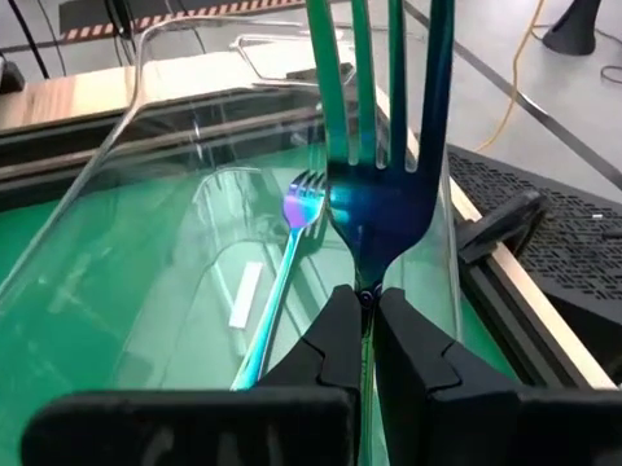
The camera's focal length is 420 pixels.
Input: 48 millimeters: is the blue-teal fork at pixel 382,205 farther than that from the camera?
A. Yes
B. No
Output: A
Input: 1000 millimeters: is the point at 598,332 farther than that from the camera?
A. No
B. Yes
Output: A
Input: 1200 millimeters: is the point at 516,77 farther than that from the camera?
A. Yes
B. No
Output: A
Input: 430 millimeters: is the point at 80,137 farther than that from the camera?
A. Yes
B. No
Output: B
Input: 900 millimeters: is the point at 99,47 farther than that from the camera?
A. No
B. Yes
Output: B
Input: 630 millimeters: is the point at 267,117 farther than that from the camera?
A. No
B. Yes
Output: A
